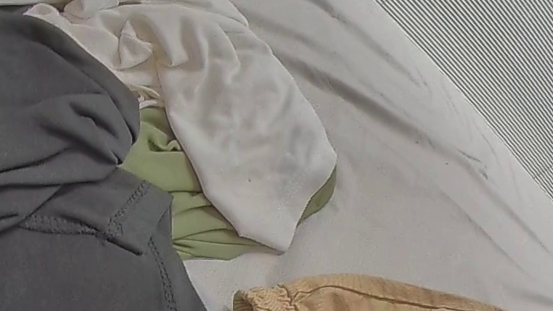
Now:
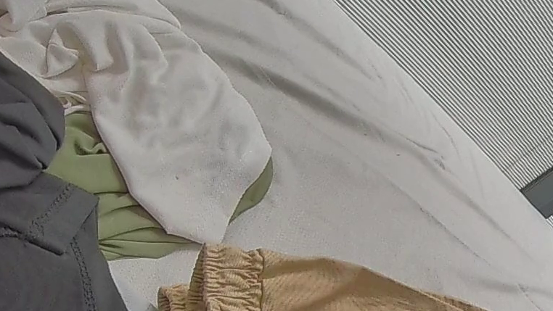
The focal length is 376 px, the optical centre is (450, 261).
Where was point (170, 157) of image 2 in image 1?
[243, 159]
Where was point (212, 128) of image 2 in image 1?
[283, 132]
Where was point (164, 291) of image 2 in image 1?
[242, 295]
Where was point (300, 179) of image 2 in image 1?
[360, 185]
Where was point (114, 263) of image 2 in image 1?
[188, 264]
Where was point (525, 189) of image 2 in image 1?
out of view
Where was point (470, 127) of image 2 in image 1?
[506, 137]
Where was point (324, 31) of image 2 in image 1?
[372, 37]
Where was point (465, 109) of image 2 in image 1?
[502, 119]
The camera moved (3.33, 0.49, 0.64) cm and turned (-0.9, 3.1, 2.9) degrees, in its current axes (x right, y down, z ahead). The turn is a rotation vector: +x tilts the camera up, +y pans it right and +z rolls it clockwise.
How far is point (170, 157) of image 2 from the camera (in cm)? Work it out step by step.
Same point in image 1: (243, 159)
Lens distortion: too large to triangulate
Estimated depth ≈ 20.4 cm
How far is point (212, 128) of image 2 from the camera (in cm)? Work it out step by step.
Same point in image 1: (283, 132)
Lens distortion: too large to triangulate
Estimated depth ≈ 23.6 cm
